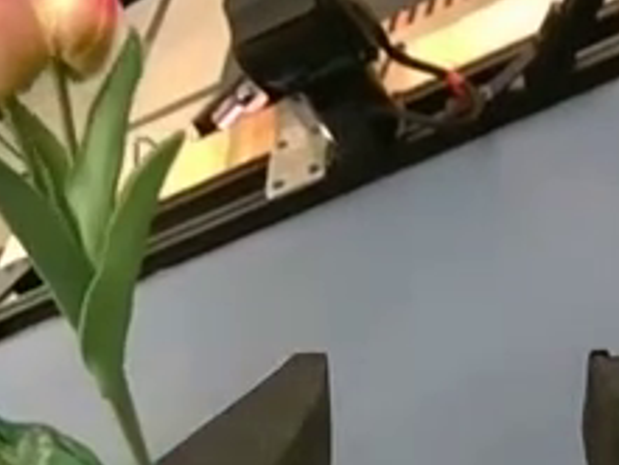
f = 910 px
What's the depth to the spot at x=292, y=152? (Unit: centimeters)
Seen from the camera, the spot at x=292, y=152 lies at a depth of 71.3 centimeters.
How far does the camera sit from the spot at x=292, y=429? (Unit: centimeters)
The spot at x=292, y=429 sits 8.3 centimeters from the camera.
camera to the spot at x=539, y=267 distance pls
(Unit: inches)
The spot at x=539, y=267 appears at a camera distance of 20.3 inches.
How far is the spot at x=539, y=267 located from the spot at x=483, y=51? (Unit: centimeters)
Measured point to point, the spot at x=539, y=267 and the spot at x=483, y=51 are 24.5 centimeters apart.
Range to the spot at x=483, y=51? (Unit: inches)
Measured from the camera, the spot at x=483, y=51 is 27.5 inches away.
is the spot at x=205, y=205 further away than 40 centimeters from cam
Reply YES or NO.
YES
